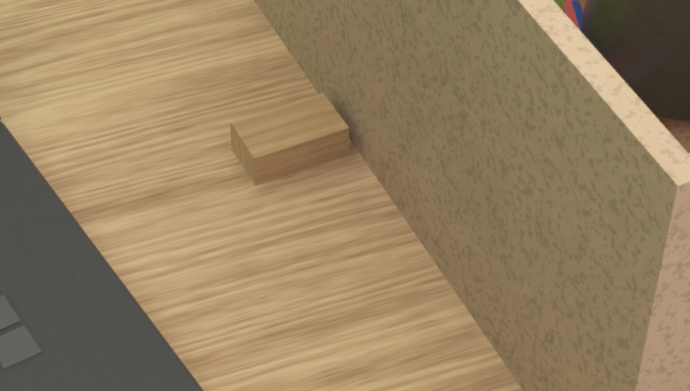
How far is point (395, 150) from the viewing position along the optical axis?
2.425 feet

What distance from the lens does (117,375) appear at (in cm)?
67.4

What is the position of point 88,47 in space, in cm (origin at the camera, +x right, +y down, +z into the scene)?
(-12.2, -7.0, 83.2)

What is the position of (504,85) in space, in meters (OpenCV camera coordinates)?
(0.056, -0.039, 0.620)

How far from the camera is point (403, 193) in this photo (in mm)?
746

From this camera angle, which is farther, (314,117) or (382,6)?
(314,117)

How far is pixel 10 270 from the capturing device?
0.71 m

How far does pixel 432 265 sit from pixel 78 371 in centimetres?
15.6

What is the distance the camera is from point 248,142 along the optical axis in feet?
2.50

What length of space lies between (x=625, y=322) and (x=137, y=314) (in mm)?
208

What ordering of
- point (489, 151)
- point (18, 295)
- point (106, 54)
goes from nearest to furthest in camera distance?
point (489, 151) < point (18, 295) < point (106, 54)

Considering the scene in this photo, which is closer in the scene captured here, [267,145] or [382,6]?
[382,6]

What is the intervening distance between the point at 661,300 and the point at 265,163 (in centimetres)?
24.4

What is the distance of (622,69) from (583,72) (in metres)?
0.21

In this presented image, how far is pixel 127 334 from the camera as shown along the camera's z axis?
0.69 m

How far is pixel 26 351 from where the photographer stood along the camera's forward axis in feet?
2.23

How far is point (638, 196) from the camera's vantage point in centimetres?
55.2

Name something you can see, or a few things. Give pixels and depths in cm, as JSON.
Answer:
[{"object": "block", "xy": [289, 138], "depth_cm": 76.4}]
